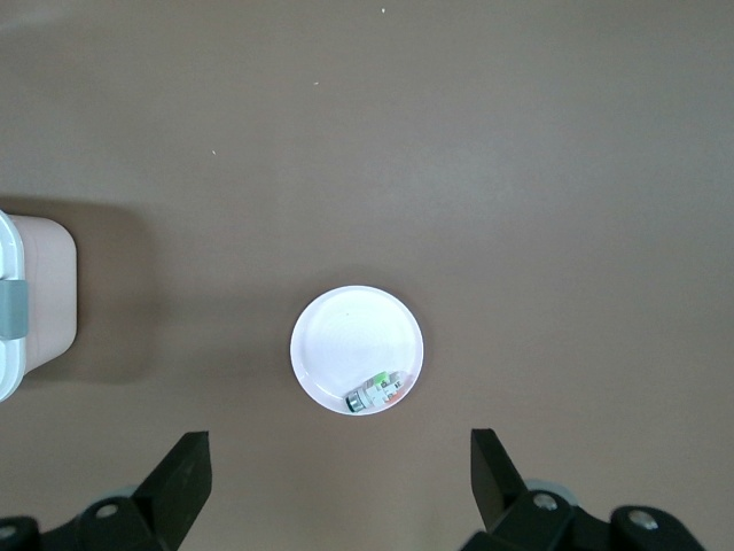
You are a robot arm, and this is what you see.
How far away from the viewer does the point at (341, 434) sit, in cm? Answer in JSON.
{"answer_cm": 65}
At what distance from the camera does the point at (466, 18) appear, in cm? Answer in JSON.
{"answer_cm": 58}
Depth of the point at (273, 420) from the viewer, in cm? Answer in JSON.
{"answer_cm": 65}
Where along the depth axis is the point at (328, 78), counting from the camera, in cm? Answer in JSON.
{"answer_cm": 59}
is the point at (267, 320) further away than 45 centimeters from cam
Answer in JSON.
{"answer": true}
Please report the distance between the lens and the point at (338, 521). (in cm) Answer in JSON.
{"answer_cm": 66}
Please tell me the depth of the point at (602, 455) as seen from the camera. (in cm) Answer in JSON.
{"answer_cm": 65}
